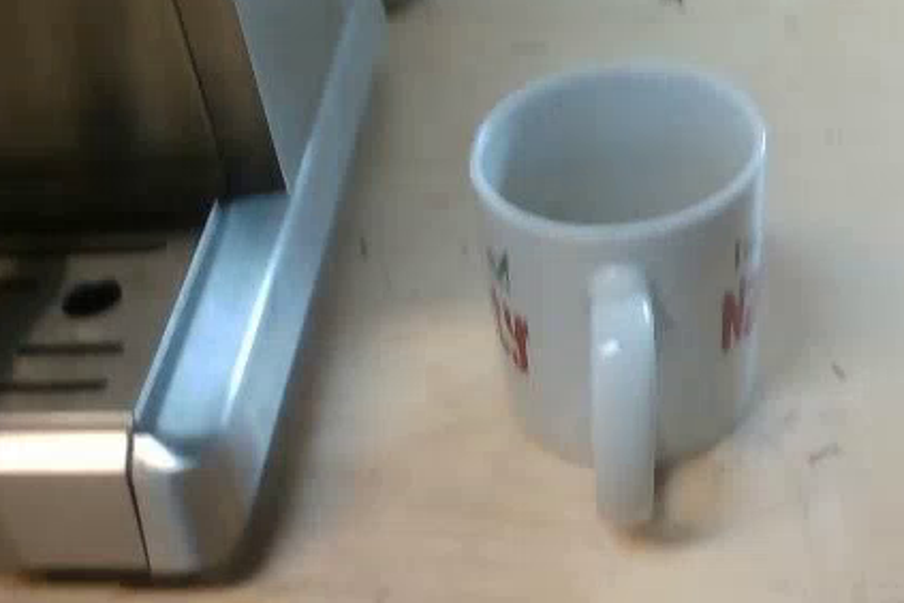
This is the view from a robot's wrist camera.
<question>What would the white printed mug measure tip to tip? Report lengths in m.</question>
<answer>About 0.134 m</answer>
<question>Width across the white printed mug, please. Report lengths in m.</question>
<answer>About 0.076 m</answer>
